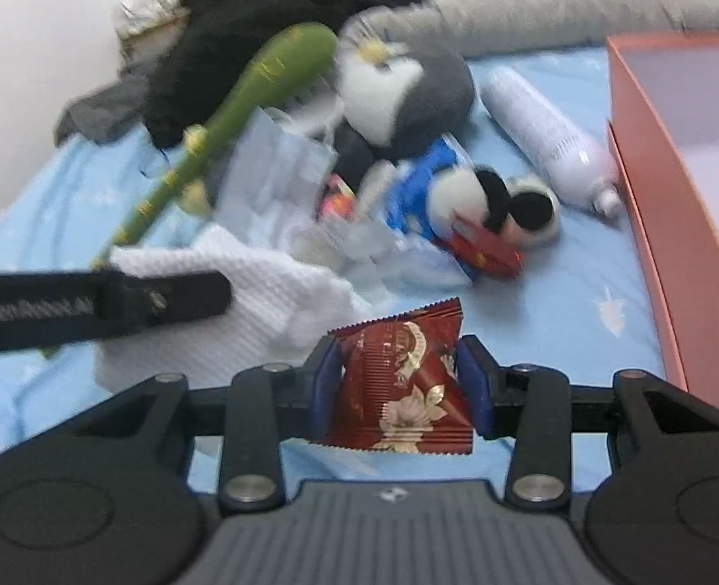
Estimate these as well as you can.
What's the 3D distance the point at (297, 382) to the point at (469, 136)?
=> Estimated: 45.6 centimetres.
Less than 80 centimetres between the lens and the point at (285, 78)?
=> Yep.
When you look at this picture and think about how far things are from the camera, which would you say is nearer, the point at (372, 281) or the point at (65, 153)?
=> That would be the point at (372, 281).
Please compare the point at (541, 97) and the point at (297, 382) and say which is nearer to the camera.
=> Pretty sure it's the point at (297, 382).
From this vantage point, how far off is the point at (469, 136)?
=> 49.8 centimetres.
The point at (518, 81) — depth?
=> 45.9 centimetres.
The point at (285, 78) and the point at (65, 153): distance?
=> The distance is about 70.5 centimetres.
